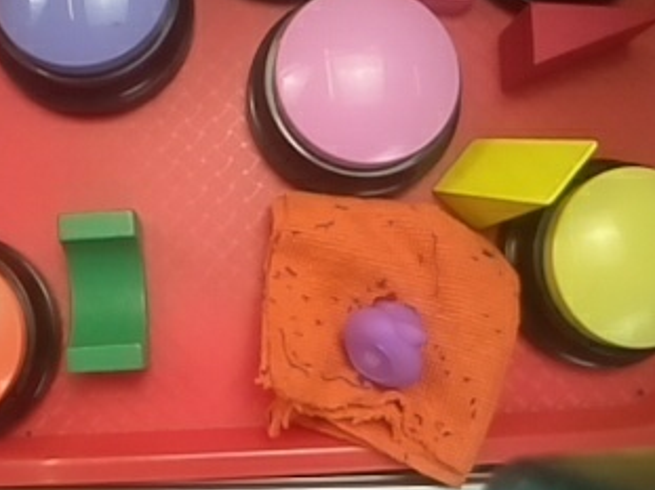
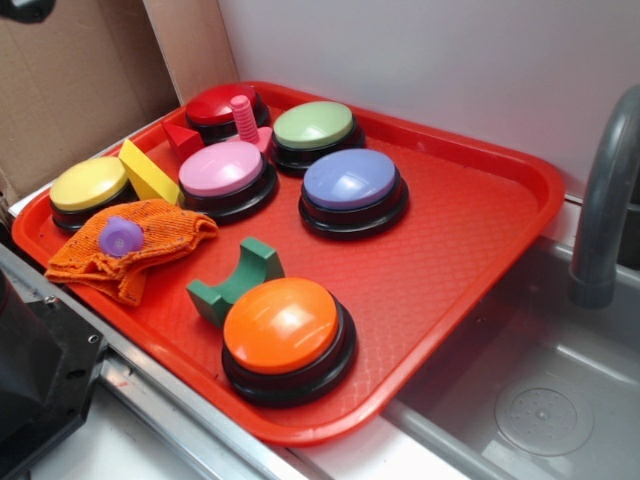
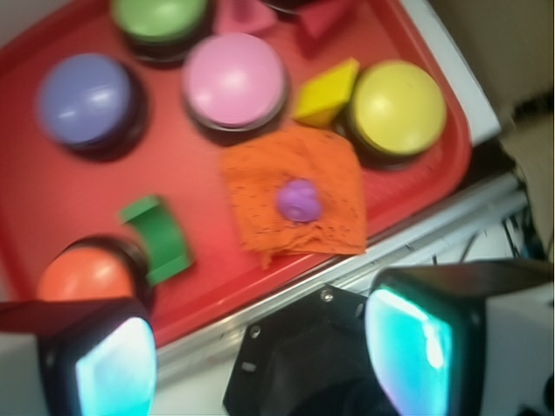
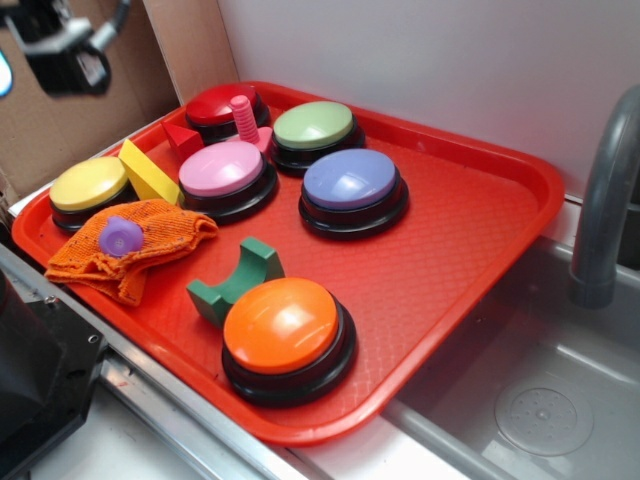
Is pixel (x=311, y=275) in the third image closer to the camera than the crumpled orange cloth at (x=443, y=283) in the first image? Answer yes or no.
Yes.
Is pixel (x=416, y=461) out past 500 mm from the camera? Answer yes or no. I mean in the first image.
No.
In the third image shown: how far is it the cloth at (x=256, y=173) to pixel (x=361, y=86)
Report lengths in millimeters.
101 mm.
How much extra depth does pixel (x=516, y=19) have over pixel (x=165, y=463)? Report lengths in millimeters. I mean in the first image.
46 mm.
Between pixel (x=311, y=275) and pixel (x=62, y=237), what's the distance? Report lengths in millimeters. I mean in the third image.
207 mm.
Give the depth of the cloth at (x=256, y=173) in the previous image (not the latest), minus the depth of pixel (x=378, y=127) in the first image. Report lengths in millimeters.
-60 mm.
